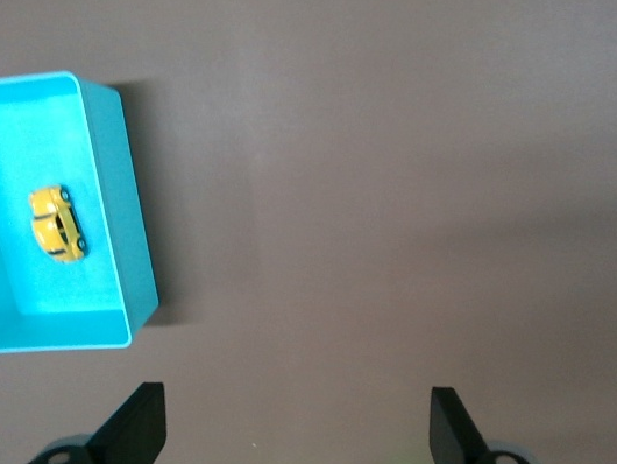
[request] Taking x to grow rightward, would the offset dx = x_centre - x_object for the yellow beetle car be negative or positive?
a. positive
b. negative
[reply] a
[request] Is the horizontal gap from the turquoise bin near (129, 231) to the right edge bigger than half the image width?
a. yes
b. no
[reply] a
[request] If you read the photo like a line of English text, does the turquoise bin near (129, 231) come before or after the middle?
a. before
b. after
[reply] a
[request] Which way, right or left, should you tell someone standing in front of the camera and facing it to turn so the yellow beetle car is straight ahead?
a. right
b. left
[reply] a
